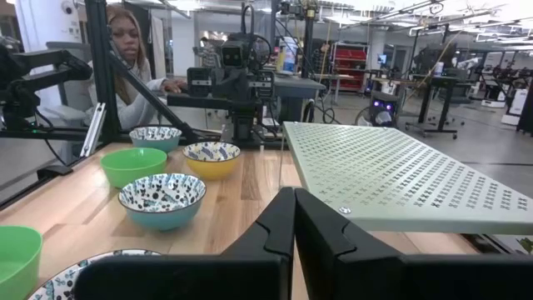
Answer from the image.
fingers to the plain green bowl at [21, 238] forward along the gripper's pointing direction (m) ... 0.155
the plain green bowl at [21, 238] left/right of gripper ... left
